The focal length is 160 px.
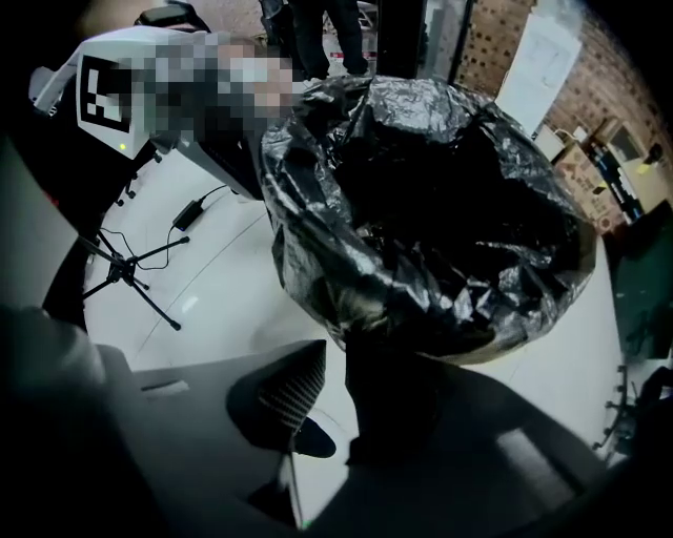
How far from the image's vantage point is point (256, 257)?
1.283 ft

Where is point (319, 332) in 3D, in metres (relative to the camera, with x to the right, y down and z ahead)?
(-0.040, 0.148, 0.318)

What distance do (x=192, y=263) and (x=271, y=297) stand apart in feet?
1.085

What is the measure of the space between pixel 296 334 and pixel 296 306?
0.063 metres

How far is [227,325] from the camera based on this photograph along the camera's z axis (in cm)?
33.7

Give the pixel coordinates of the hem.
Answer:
[363,311]

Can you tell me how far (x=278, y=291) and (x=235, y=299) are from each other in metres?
0.125

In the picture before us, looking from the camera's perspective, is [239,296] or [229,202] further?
[229,202]

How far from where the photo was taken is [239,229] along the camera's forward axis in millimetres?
430

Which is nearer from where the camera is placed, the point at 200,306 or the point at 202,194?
the point at 200,306

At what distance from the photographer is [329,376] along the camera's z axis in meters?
0.286

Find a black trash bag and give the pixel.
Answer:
[431, 210]

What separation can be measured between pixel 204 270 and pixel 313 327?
376 mm

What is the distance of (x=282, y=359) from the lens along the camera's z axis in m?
0.070

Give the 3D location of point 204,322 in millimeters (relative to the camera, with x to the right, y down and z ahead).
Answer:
(-365, 162, 343)

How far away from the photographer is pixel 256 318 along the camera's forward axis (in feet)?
1.110

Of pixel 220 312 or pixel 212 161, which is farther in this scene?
pixel 220 312

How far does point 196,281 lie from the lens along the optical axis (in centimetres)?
38.6

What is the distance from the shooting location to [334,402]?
26.5cm
